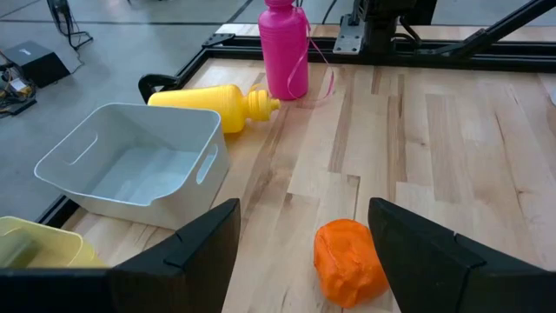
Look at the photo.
In image coordinates, must the white rectangular plastic bin at pixel (130,165) move up or down to reach the pink bottle?
Answer:
Up.
With the gripper fingers opening to 300 millimeters, is the white rectangular plastic bin at pixel (130,165) too wide to fit between them?
Answer:
Nope.
Seen from the wrist camera, is moving the white rectangular plastic bin at pixel (130,165) toward the pink bottle a move to the right or to the left?
Answer:
Right.
